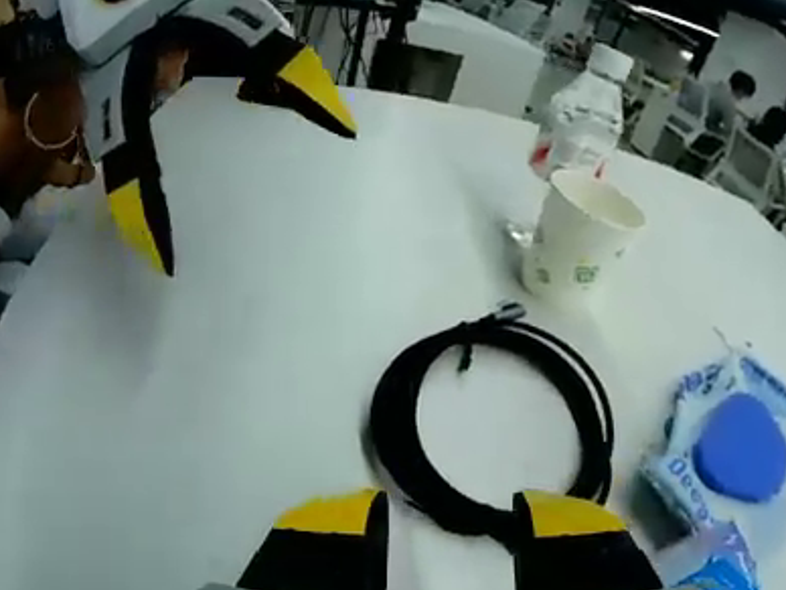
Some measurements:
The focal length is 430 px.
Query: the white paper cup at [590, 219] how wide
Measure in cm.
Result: 5.7 cm
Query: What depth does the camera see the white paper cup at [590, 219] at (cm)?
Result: 25.5 cm
